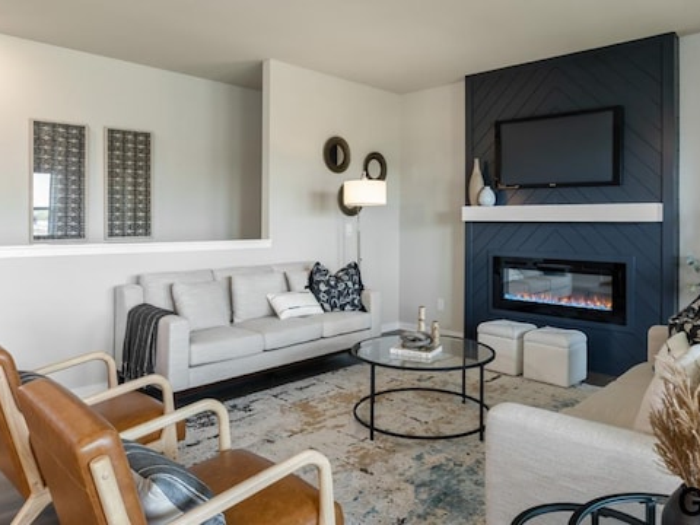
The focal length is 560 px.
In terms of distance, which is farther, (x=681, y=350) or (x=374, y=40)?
(x=374, y=40)

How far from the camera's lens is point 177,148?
562 centimetres

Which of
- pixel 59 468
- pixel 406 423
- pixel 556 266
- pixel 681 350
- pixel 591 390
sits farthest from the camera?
pixel 556 266

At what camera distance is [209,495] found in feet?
4.77

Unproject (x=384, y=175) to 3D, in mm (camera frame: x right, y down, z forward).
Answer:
(386, -965, 6172)

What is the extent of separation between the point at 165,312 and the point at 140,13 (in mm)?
2112

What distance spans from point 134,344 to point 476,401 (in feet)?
7.89

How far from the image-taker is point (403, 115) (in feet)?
20.9

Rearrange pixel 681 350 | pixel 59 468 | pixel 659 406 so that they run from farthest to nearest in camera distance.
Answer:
pixel 681 350 > pixel 659 406 > pixel 59 468

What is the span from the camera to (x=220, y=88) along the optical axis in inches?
235

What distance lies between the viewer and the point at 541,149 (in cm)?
489

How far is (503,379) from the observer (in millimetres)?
4336

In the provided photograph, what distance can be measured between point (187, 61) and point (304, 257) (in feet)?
6.86

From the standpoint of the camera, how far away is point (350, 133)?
19.2ft

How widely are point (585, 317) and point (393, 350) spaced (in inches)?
87.3

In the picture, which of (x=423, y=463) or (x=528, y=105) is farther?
(x=528, y=105)

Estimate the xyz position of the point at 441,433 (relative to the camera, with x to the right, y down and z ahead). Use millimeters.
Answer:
(537, 1006, 3237)

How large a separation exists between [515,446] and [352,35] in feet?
11.8

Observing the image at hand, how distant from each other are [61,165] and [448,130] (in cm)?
369

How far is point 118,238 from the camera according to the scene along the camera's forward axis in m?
5.24

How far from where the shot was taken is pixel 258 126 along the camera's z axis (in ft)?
20.6

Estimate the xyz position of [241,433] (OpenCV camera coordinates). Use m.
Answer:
(-0.64, 1.01, 3.32)

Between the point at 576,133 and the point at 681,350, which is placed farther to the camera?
the point at 576,133
